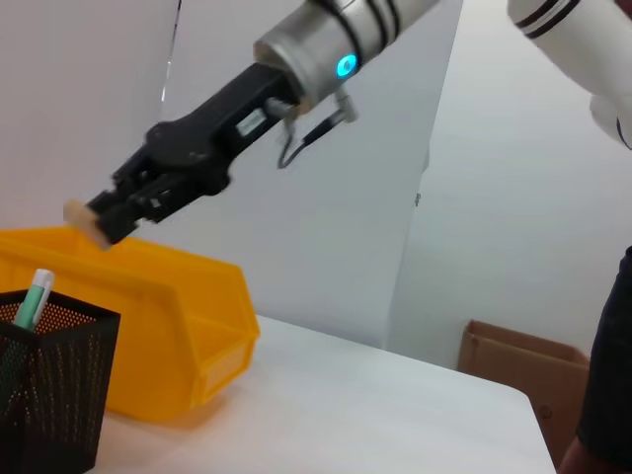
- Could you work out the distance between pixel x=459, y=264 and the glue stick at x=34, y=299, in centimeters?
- Somewhere around 245.9 cm.
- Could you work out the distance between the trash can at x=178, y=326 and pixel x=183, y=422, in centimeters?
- Somewhere around 9.9 cm.
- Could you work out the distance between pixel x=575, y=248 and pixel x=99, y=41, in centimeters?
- Somewhere around 237.0 cm.
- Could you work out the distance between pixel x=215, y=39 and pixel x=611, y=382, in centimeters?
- Somewhere around 95.4 cm.
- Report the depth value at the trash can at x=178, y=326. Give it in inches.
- About 17.9 in from the camera.
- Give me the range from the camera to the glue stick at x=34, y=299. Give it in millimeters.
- Looks like 387 mm.
